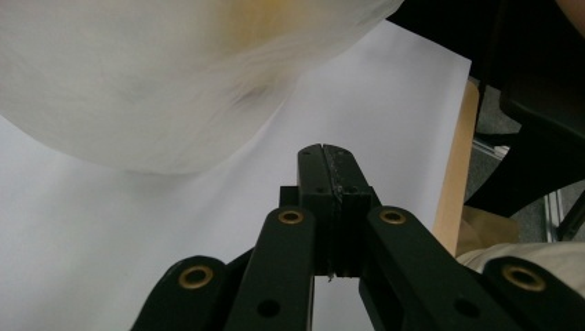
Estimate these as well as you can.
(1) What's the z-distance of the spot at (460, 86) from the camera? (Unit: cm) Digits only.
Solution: 39.3
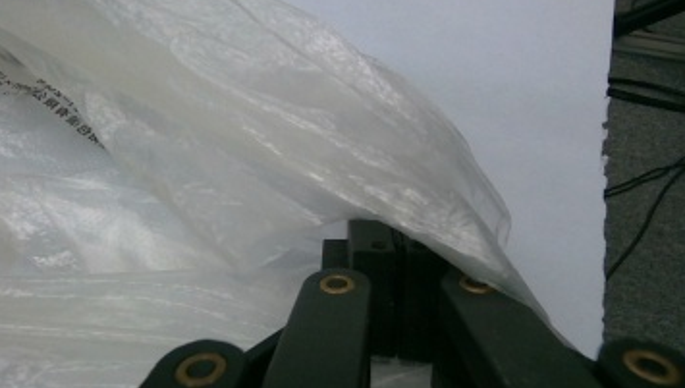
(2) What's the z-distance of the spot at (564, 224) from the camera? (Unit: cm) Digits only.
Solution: 11.1
